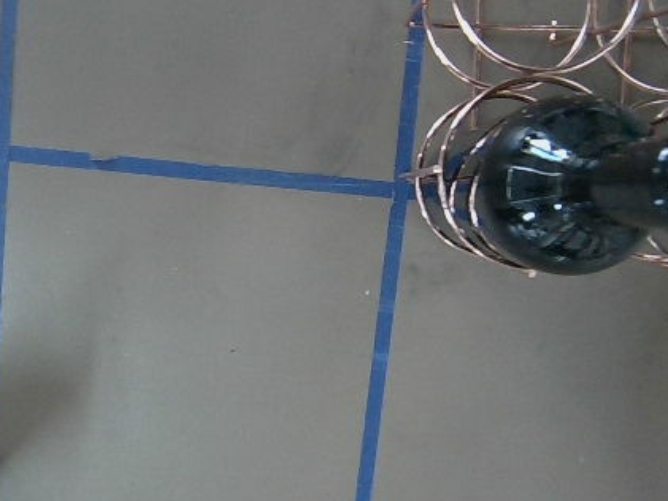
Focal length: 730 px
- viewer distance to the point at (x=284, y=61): 44 cm.
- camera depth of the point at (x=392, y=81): 44 cm.
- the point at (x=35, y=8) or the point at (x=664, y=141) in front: The point at (x=664, y=141).
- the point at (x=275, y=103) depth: 44 cm.
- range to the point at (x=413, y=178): 42 cm.
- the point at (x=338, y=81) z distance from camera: 44 cm.
